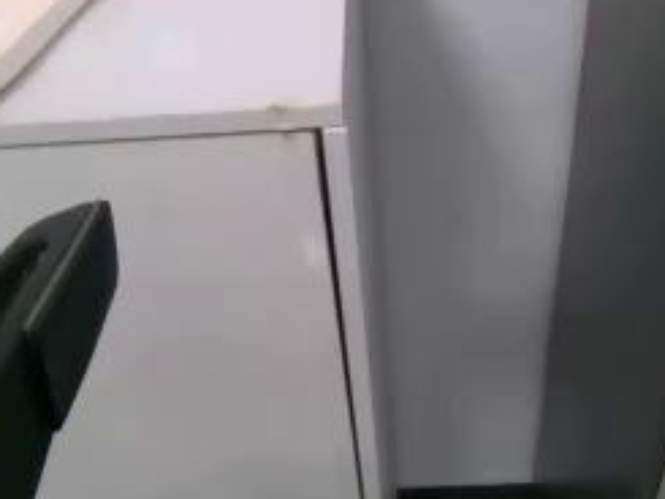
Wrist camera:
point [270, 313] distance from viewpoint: 19.6 in.
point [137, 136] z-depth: 16.2 in.
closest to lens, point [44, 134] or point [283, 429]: Point [44, 134].
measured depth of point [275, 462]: 24.0 in.
